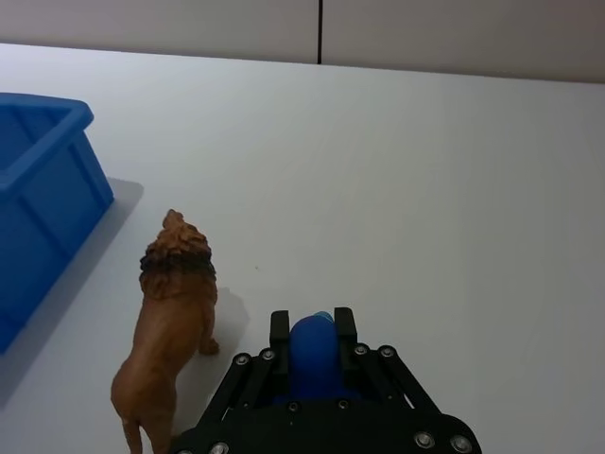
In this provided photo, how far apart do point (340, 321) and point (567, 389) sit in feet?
0.411

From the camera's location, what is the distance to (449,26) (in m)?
0.388

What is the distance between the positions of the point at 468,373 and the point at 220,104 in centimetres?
31.5

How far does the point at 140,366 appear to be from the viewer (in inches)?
5.50

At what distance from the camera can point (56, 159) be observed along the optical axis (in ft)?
0.693

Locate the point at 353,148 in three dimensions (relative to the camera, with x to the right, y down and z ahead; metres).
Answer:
(0.045, -0.069, 0.322)

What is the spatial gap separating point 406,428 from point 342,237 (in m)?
0.160

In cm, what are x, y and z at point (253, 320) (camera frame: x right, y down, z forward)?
(-2.6, 5.2, 21.0)

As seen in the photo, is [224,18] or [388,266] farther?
[224,18]

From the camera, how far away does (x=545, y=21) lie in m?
0.371

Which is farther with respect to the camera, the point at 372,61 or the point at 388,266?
the point at 372,61

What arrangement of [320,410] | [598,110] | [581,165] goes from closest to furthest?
[320,410] → [581,165] → [598,110]

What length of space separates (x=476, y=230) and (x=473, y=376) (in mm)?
108

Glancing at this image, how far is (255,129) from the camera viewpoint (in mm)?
341

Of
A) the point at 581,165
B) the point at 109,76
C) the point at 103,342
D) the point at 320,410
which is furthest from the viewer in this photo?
the point at 109,76

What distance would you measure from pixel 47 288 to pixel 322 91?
0.300 meters

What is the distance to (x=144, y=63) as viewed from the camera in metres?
0.432

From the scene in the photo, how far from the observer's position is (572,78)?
0.406 metres

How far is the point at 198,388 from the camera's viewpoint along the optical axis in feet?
0.603

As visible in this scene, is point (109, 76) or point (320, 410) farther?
point (109, 76)

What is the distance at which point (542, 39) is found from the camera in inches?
15.07

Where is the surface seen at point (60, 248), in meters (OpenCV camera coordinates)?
(-0.146, 0.013, 0.224)

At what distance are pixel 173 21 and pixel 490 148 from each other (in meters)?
0.373
